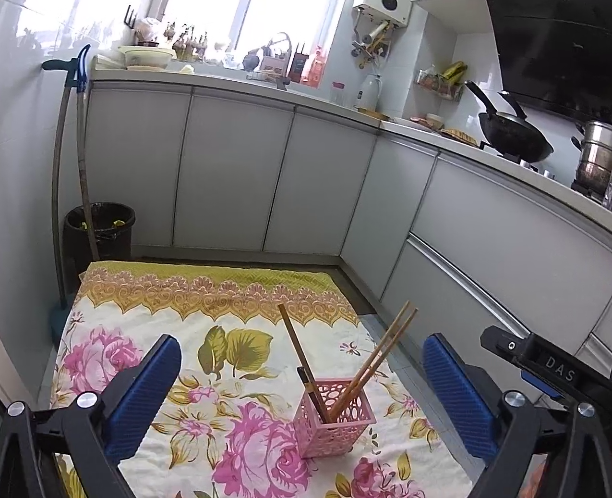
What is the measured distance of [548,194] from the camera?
0.56m

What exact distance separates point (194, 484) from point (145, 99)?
1.10m

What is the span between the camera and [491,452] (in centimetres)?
5.5

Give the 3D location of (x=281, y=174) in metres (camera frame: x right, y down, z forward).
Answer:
(-0.100, -0.304, 1.188)

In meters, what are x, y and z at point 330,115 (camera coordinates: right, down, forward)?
(0.099, -0.549, 1.129)

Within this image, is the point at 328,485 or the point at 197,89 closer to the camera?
the point at 328,485

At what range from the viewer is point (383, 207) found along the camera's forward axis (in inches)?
47.44

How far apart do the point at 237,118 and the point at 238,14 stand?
936 mm

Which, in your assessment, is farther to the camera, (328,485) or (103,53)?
(103,53)

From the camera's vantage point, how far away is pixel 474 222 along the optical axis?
79.7cm

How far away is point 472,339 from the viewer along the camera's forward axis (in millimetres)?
765

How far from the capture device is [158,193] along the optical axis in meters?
1.03

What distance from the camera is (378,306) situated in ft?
4.09

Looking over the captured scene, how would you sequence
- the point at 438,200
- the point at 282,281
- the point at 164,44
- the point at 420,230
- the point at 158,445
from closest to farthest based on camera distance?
the point at 158,445 → the point at 282,281 → the point at 438,200 → the point at 420,230 → the point at 164,44

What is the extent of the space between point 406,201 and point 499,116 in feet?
1.64

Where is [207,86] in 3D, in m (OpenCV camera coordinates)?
(-0.350, -0.580, 0.899)

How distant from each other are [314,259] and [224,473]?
122.3 cm

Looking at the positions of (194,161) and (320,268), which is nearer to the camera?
(194,161)

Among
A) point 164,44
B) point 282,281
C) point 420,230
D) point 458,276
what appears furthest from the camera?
point 164,44

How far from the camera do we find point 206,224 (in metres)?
1.17

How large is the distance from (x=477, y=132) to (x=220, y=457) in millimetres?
1695

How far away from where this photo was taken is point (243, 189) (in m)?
1.16

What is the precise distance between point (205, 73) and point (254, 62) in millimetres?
281
